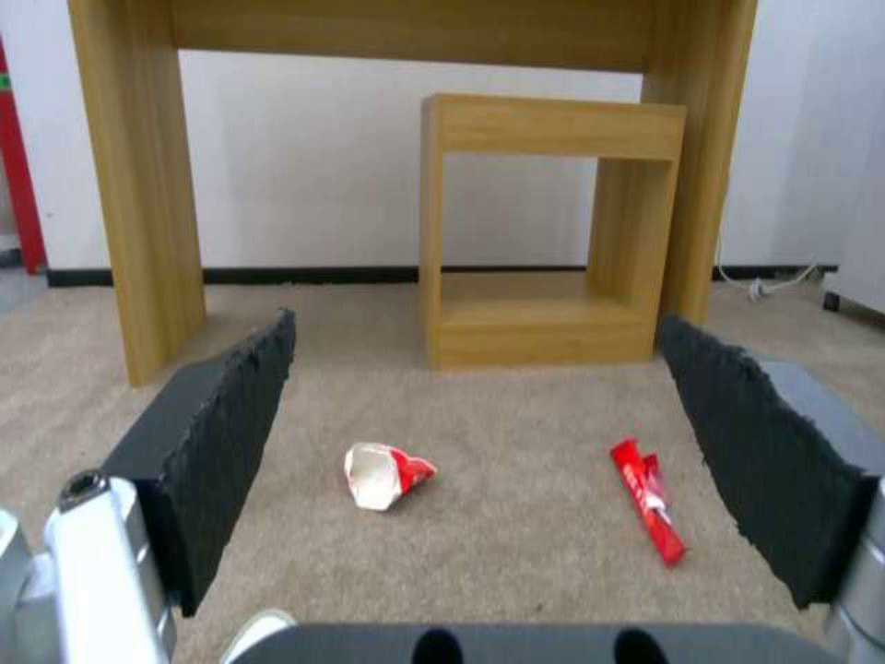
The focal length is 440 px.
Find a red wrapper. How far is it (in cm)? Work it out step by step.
Location: (651, 511)
Opposite edges: (626, 439), (682, 558)
Apparent span = sqrt((682 - 626)^2 + (558 - 439)^2) = 132 px
True span ≈ 20.5 cm
Depth = focal length * true span / apparent span = 440 * 20.5 / 132 = 68.3 cm
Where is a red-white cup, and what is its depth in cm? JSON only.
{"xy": [385, 473], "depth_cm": 70.4}
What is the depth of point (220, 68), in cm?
143.8
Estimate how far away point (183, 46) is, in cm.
115.2
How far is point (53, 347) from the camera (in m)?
1.135
